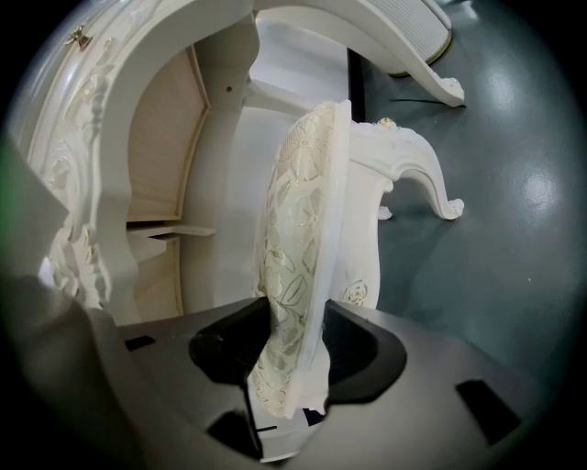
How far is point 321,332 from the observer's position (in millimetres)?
85

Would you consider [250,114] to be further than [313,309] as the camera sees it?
Yes

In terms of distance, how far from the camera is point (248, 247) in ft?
1.275

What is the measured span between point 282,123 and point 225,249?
0.452 metres

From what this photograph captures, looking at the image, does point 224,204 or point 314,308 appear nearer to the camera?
point 314,308

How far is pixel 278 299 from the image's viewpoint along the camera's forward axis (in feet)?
0.300

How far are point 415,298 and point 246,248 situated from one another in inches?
20.10

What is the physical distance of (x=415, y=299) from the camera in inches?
11.80

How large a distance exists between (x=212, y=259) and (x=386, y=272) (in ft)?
1.728

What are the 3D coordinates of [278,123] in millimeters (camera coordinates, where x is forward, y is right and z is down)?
(400, -64, -378)

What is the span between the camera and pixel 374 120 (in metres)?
0.468

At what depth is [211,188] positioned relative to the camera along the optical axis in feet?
1.113

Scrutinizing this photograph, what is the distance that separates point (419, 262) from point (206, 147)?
2.258ft

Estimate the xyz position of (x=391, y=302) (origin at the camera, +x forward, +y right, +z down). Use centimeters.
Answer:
(36.3, 29.6, 21.6)

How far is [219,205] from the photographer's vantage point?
13.87 inches

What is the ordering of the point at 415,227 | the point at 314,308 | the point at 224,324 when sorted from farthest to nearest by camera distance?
the point at 415,227 → the point at 314,308 → the point at 224,324

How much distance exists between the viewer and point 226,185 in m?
0.357

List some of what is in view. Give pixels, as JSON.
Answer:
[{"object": "stool", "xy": [303, 276]}]
